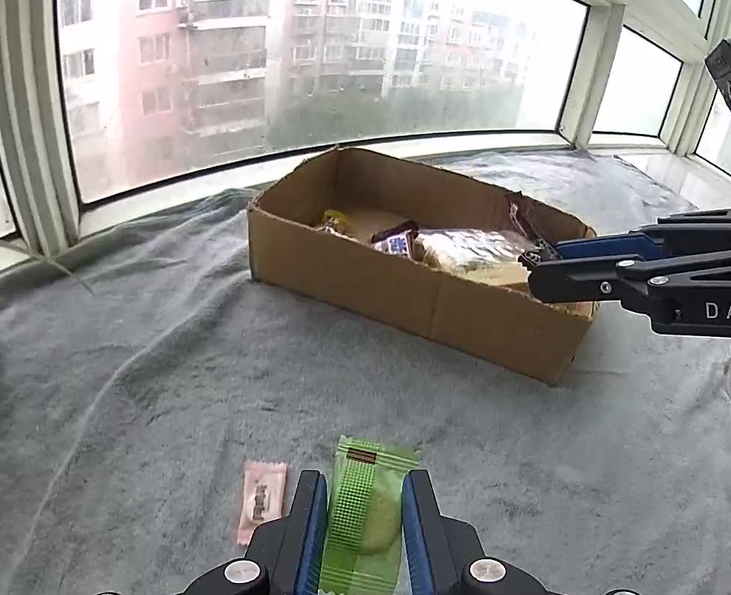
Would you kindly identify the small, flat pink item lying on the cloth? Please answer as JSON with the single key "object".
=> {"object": "small pink wrapped packet"}
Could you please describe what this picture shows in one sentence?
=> A gripper is positioned around a green see-through snack packet on a grey cloth, with a small pink packet beside it, a cardboard box of wrapped items and another robot arm further back, and windows looking out on apartment buildings.
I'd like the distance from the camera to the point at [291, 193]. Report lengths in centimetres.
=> I'd estimate 37.7 cm.
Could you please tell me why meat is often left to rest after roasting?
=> Resting lets the juices settle back through the meat, so it stays moister when it is cut.
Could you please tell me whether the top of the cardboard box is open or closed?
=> The top of the cardboard box is open.
